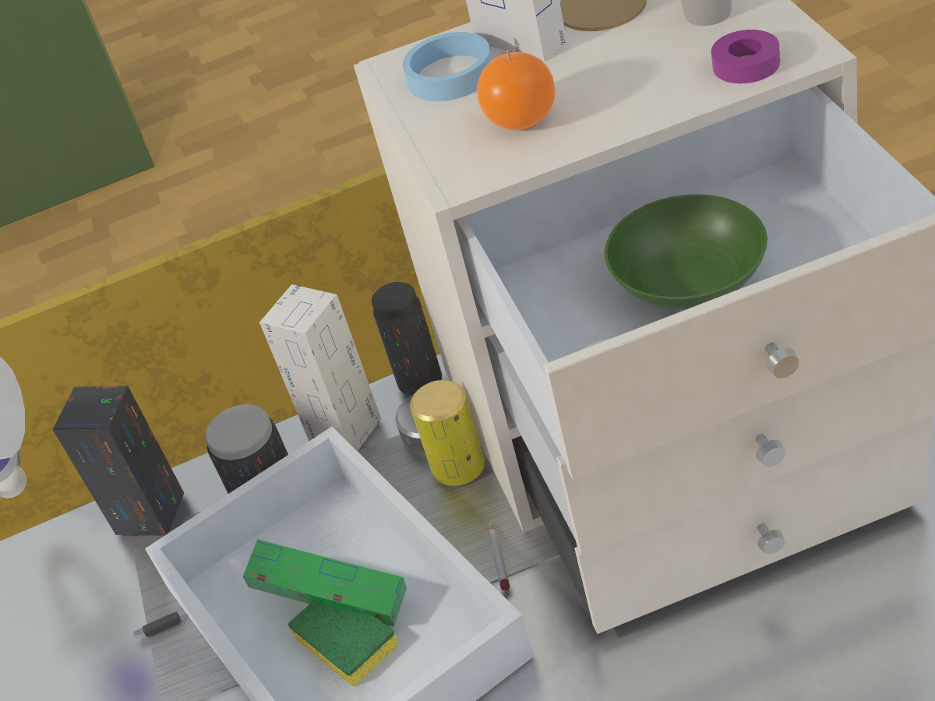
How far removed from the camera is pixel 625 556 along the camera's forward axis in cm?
136.9

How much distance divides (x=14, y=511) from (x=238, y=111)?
6.469ft

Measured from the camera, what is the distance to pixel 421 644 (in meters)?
1.487

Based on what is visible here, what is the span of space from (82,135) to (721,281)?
8.591ft

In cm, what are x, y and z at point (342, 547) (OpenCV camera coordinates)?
(-14.7, 23.1, 160.9)

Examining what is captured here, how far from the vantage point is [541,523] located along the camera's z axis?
1573mm

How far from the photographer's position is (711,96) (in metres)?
1.304

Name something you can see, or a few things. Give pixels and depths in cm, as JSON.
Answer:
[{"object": "bowl", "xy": [686, 250], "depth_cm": 137.1}, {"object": "can", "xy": [447, 432], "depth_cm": 157.8}]

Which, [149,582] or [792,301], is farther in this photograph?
[149,582]

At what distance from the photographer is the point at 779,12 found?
138.6 centimetres

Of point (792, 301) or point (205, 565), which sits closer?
point (792, 301)

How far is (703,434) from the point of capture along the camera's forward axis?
126.7 cm

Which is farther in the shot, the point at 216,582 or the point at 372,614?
the point at 216,582

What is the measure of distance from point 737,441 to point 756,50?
0.380 m

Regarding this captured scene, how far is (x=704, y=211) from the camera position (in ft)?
4.486

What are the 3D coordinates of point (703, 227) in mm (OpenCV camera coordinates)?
(235, -122, 1370)

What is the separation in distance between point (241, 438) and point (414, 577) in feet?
0.878

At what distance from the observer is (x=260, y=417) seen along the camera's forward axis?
164.5 cm
